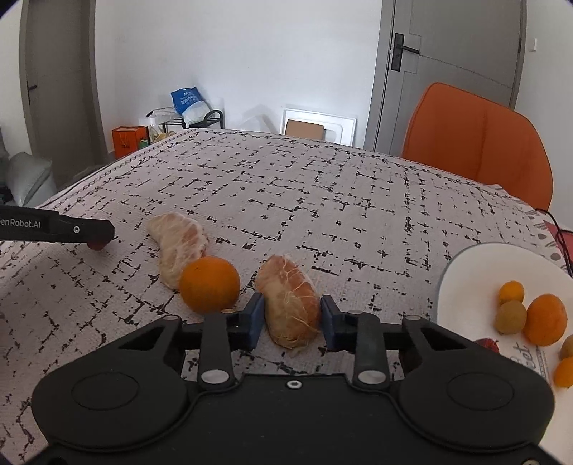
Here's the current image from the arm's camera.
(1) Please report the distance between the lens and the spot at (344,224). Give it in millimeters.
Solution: 242 millimeters
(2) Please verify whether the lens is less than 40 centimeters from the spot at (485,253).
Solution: Yes
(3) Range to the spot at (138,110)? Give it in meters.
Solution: 1.903 meters
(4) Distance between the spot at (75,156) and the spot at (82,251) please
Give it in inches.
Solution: 101.6 inches
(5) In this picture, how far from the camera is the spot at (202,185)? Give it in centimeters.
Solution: 28.7 centimeters
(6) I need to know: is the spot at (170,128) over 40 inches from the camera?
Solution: Yes
